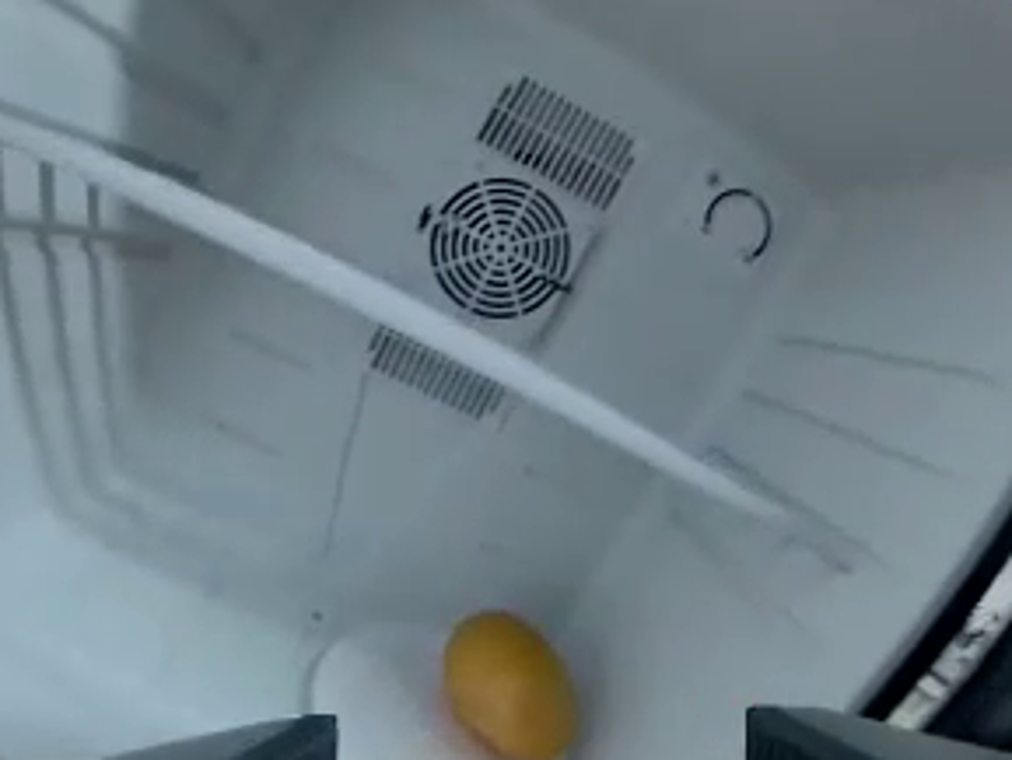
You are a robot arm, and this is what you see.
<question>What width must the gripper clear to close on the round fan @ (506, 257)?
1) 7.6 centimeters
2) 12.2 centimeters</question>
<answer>1)</answer>
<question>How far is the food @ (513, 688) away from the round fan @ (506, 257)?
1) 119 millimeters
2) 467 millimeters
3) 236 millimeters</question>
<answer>3)</answer>
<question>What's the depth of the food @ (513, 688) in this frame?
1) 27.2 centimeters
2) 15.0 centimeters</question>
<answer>1)</answer>
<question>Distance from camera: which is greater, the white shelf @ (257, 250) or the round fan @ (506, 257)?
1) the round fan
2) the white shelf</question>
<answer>1)</answer>
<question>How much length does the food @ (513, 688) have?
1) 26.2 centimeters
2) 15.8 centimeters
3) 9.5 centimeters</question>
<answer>3)</answer>
